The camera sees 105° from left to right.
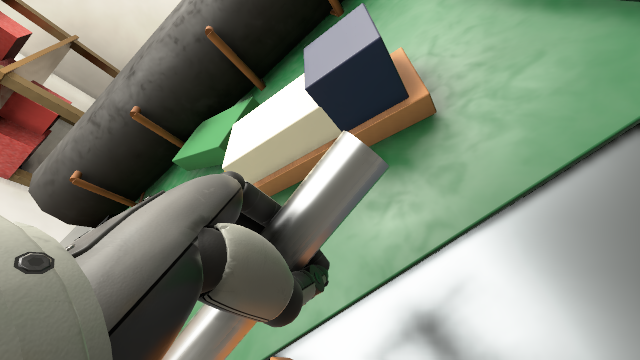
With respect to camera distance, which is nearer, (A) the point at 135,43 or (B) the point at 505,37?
(B) the point at 505,37

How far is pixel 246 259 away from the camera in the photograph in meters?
0.074

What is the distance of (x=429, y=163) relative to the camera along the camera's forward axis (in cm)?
24.5

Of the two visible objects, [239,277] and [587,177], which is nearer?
[239,277]

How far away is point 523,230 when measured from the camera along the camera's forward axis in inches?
7.11

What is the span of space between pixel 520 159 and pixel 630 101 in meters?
0.075

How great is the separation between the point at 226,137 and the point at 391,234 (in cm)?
34.9

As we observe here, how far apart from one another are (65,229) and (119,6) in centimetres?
195.4

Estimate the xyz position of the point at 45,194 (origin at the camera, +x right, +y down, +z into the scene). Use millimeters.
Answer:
(-745, 39, 676)

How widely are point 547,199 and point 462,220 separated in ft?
0.189

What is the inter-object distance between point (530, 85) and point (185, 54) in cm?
62.7

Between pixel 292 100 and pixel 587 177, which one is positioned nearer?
pixel 587 177

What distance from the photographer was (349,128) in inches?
11.45

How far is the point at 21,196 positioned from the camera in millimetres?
1553

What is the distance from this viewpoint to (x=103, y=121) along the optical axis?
0.619m

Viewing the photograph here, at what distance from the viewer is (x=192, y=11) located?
547mm

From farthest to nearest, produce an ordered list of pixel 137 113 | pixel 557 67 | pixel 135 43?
pixel 135 43 > pixel 137 113 > pixel 557 67

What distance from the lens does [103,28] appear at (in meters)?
2.267

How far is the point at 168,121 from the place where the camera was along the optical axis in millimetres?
622

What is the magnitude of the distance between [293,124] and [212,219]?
217mm

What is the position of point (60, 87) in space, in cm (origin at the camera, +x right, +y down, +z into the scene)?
(-242.1, -86.3, 232.4)

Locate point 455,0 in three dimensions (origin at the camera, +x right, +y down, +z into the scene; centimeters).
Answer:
(19.2, -25.4, 35.3)

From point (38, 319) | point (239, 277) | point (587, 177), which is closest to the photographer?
point (38, 319)
